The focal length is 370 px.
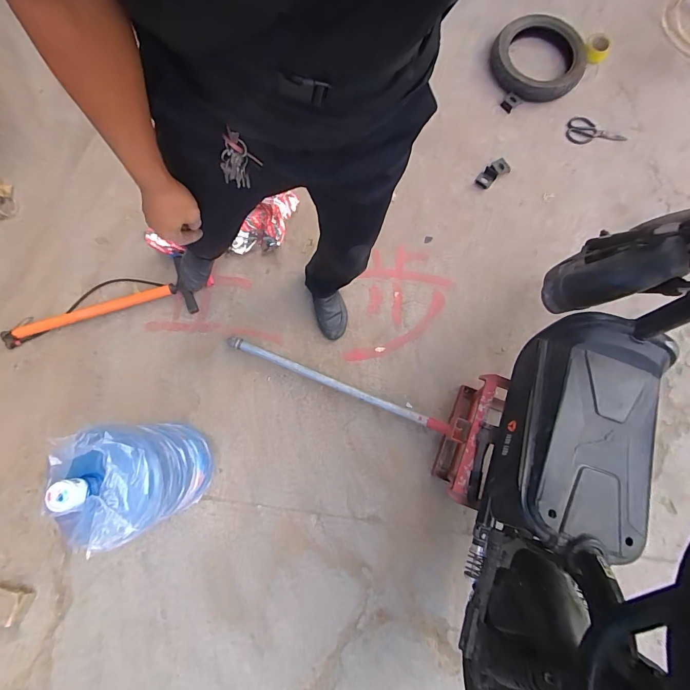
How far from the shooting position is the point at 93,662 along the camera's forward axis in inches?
42.48

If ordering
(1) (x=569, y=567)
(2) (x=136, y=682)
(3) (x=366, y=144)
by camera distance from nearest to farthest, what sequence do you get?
1. (3) (x=366, y=144)
2. (1) (x=569, y=567)
3. (2) (x=136, y=682)

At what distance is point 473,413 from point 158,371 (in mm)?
1005

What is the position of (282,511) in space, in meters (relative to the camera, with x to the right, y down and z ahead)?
(-0.193, 0.509, 1.142)

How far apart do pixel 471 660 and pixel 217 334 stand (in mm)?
1087

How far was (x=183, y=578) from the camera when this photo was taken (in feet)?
3.645

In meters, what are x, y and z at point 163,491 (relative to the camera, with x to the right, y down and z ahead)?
(-0.411, 0.332, 0.843)

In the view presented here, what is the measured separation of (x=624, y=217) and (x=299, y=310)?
3.838 feet

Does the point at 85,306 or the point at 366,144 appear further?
the point at 85,306

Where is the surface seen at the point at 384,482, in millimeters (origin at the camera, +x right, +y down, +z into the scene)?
(122, 426, 1155)

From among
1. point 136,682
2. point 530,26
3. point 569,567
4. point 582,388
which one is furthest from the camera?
point 530,26

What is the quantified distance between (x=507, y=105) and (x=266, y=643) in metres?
1.954

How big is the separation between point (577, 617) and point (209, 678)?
3.277 feet

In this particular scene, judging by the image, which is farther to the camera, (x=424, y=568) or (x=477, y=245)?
(x=477, y=245)

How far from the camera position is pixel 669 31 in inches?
57.68

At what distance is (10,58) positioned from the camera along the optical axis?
1.482 metres

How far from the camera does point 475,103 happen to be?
139.4cm

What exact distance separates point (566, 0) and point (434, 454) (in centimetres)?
181.6

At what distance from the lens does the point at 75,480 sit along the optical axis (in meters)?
0.731

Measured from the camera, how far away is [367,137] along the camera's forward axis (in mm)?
497

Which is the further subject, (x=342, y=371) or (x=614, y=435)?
(x=342, y=371)

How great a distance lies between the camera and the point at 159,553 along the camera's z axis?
1122mm

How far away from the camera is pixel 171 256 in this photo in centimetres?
123.5
